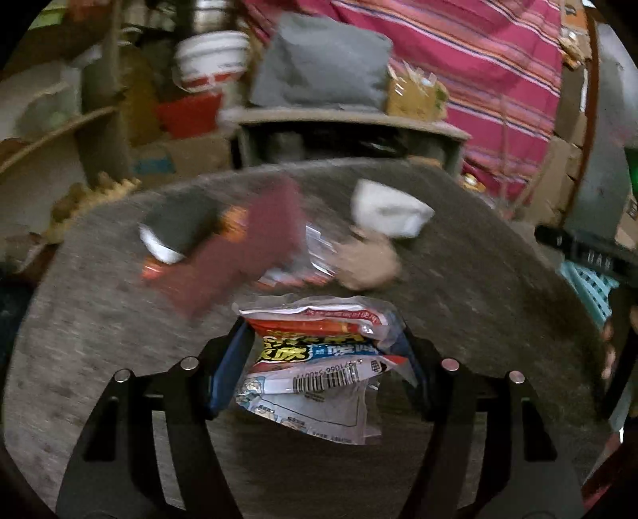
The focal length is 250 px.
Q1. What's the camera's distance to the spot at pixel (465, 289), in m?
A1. 0.202 meters.

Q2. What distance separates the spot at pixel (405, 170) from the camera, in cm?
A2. 40.9 centimeters.

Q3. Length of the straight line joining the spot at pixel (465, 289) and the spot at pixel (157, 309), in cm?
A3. 28.3 centimeters.

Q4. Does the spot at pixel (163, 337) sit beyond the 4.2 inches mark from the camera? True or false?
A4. True.

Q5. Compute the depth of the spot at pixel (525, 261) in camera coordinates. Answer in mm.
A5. 227 millimeters.

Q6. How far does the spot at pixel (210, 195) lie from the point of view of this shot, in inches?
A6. 12.7 inches.

